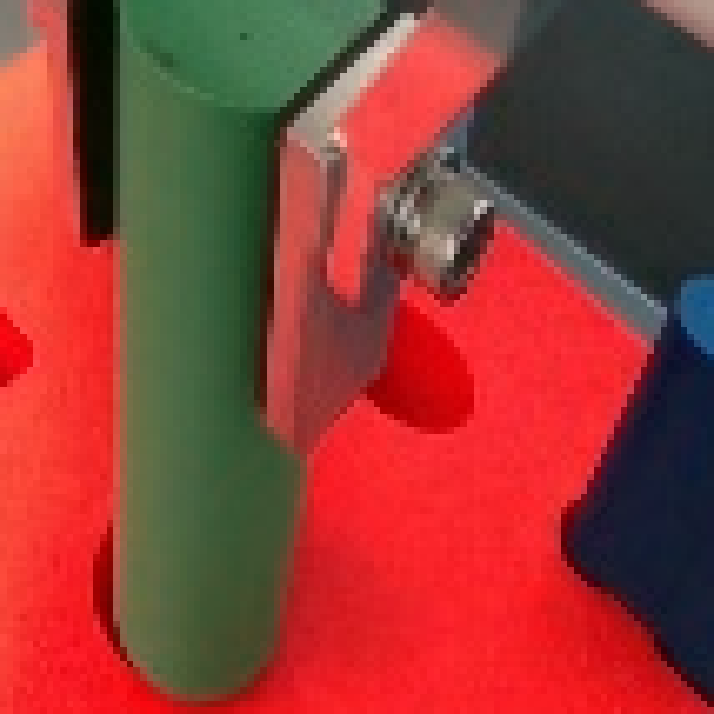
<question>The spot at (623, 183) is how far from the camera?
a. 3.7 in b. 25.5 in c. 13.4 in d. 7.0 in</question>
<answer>c.</answer>
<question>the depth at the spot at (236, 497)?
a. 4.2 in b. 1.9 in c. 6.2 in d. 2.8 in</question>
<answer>c.</answer>
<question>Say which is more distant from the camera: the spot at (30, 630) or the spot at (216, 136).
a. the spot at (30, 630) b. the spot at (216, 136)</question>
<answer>a.</answer>
